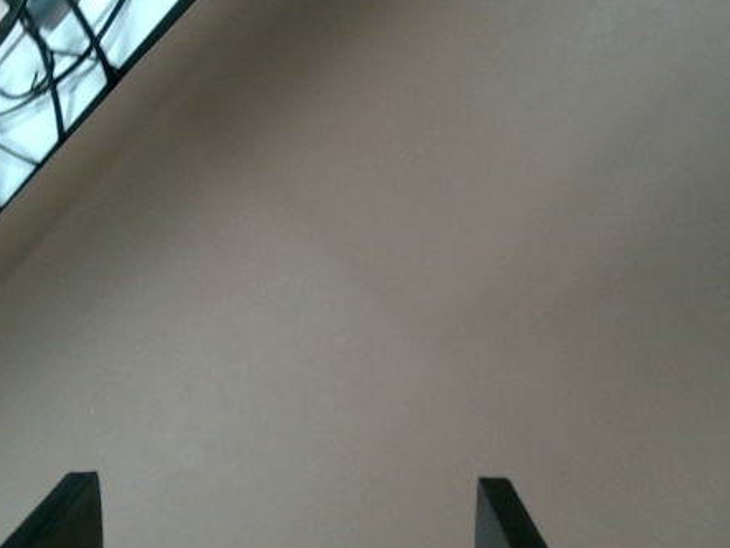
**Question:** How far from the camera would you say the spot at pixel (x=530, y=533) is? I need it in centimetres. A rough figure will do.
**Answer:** 12 centimetres.

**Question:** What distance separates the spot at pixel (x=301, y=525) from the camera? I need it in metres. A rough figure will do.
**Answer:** 0.49 metres.

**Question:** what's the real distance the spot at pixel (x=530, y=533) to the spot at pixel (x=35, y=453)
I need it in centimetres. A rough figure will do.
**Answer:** 51 centimetres.

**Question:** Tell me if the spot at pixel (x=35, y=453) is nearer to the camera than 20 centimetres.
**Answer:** No.

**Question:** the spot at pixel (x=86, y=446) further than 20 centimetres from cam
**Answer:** Yes.

